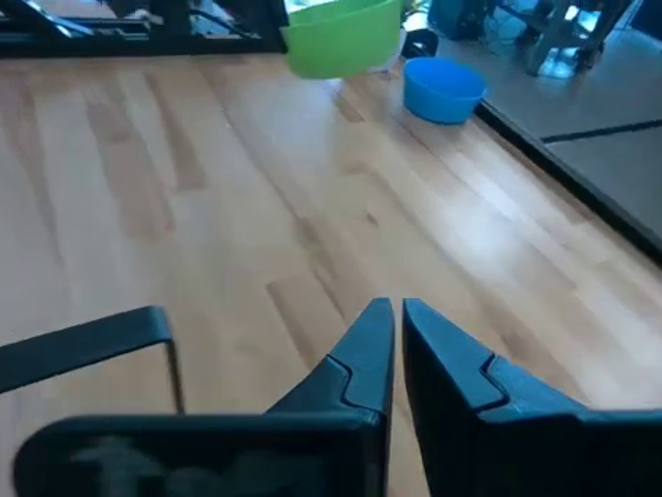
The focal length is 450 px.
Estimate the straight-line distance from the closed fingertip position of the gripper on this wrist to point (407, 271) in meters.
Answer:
0.298

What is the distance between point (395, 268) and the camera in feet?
1.318

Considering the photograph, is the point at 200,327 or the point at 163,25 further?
the point at 163,25

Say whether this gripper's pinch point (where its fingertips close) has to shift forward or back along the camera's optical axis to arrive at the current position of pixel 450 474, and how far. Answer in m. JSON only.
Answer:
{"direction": "back", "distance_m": 0.037}

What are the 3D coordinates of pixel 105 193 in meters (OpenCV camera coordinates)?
(-0.198, -0.048, 0.411)

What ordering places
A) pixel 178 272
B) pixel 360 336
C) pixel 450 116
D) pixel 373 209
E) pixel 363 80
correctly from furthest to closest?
pixel 363 80 > pixel 450 116 > pixel 373 209 > pixel 178 272 > pixel 360 336

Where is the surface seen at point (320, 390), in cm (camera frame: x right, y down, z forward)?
(-0.1, 2.0, 6.4)

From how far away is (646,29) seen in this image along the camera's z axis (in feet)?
13.928

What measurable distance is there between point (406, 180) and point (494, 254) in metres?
0.132

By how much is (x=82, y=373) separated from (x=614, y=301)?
17.72 inches

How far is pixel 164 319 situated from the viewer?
6.02 inches

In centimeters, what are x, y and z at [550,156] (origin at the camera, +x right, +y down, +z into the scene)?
(29.0, -12.1, 56.7)

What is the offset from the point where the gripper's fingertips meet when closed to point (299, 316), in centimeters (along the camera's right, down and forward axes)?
(-4.2, 3.5, 24.1)

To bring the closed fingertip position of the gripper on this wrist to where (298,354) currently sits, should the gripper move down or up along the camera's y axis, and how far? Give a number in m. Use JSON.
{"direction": "down", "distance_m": 0.058}

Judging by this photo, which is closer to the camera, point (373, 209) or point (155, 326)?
point (155, 326)

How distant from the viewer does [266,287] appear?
14.33 inches

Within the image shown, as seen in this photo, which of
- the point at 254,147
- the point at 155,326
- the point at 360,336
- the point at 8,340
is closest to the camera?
the point at 360,336

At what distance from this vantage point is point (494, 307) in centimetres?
38.6

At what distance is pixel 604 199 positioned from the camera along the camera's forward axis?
517 mm

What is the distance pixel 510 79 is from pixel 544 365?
3.199 m

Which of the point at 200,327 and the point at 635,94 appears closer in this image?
the point at 200,327

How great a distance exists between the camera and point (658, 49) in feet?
13.995

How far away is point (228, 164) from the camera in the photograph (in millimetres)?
467

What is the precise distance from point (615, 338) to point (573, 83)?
350.8cm

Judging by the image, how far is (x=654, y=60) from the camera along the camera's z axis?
403.9cm

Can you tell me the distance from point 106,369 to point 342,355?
0.274 m

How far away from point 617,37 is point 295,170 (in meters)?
5.297
